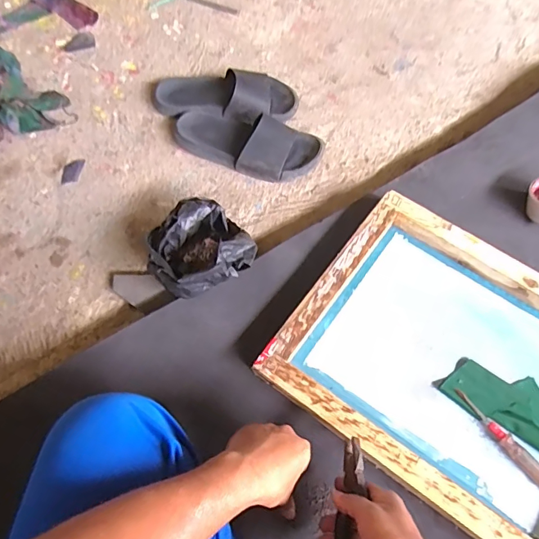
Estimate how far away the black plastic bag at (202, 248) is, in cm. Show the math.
Opposite edges: (163, 286), (230, 219)
Actual size ~ 14.9 cm
Size in pixels = sqrt((230 - 163)**2 + (286 - 219)**2) = 95 px
Focal length ~ 450 px
Depth = focal length * actual size / size in pixels = 450 * 14.9 / 95 = 70.6 cm
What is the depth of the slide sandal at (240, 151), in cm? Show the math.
Opposite edges: (181, 115), (313, 166)
Actual size ~ 26.5 cm
Size in pixels = sqrt((313 - 181)**2 + (166 - 115)**2) = 142 px
Depth = focal length * actual size / size in pixels = 450 * 26.5 / 142 = 84.0 cm
